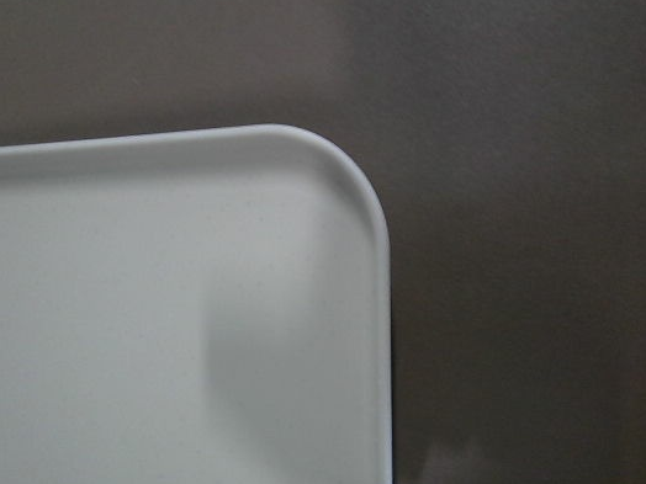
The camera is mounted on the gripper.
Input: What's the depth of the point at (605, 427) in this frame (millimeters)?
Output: 165 millimeters
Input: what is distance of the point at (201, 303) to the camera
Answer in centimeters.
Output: 18.8 centimeters
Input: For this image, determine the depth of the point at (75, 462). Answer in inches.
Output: 7.6 inches
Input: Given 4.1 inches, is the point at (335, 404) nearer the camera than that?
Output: No
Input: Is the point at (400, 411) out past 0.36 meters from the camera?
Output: No
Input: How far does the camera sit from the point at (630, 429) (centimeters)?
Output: 16.4 centimeters
